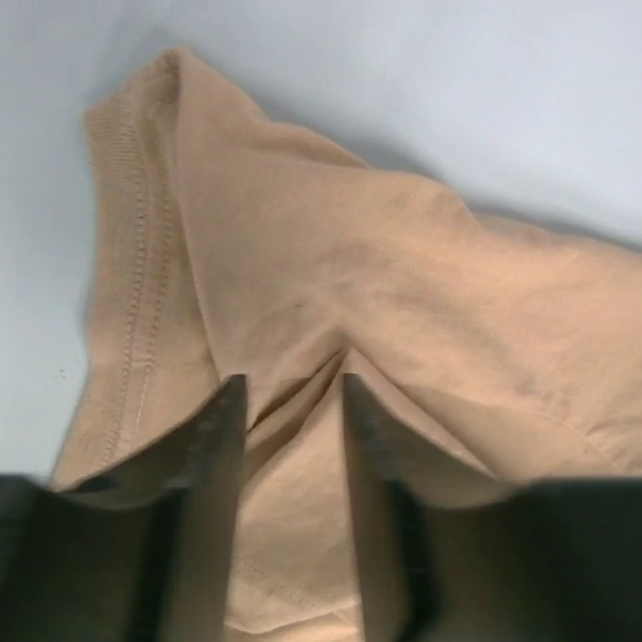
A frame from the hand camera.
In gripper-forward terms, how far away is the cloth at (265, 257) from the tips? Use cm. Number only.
3.1
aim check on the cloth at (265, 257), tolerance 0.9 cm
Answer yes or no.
no
